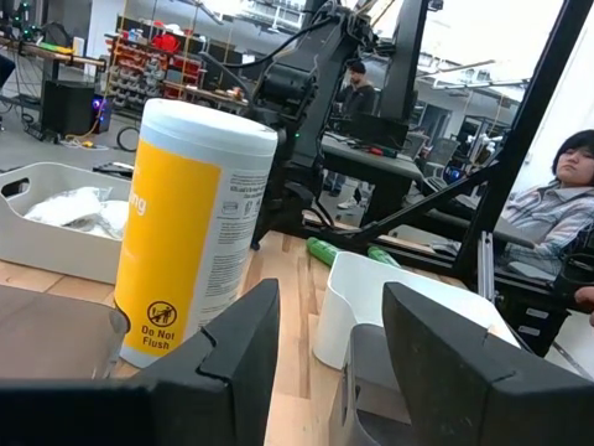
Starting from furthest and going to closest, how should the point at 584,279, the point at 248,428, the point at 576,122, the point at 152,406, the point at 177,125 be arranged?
the point at 576,122, the point at 584,279, the point at 177,125, the point at 248,428, the point at 152,406

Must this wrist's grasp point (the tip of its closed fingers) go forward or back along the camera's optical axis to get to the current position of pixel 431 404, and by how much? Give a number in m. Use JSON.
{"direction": "back", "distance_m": 0.033}

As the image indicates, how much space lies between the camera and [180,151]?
0.279m

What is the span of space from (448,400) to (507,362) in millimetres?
13

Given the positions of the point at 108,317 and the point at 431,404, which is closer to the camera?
the point at 431,404

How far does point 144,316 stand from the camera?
0.319 metres

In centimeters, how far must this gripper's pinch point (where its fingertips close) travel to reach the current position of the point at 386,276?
43.8

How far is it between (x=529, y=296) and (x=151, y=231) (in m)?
0.771

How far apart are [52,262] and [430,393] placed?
440 mm

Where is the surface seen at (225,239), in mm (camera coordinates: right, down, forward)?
(-56, 13, 314)

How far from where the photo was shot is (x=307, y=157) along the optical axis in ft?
2.074

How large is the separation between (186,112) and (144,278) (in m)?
0.130

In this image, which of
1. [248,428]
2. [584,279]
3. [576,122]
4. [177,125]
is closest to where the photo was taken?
[248,428]

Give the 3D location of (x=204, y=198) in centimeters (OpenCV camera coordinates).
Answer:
(-6.7, -1.7, 29.2)

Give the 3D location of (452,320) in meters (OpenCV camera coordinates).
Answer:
(0.031, 0.019, 0.079)

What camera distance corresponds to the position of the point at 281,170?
581 mm

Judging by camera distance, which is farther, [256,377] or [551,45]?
[551,45]

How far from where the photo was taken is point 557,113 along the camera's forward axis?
136.33 inches

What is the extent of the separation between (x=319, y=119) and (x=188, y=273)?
392 mm

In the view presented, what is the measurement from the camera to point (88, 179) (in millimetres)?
530

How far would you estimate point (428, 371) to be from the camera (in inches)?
3.04

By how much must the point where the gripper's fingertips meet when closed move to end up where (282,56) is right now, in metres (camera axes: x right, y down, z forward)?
(-0.028, -0.231, 0.398)

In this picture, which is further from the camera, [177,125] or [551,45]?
[551,45]

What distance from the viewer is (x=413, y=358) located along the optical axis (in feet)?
0.277

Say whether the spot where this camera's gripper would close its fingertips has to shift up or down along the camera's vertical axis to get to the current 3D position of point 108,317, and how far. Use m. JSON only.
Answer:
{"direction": "down", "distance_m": 0.056}

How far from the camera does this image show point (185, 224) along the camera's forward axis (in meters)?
0.296
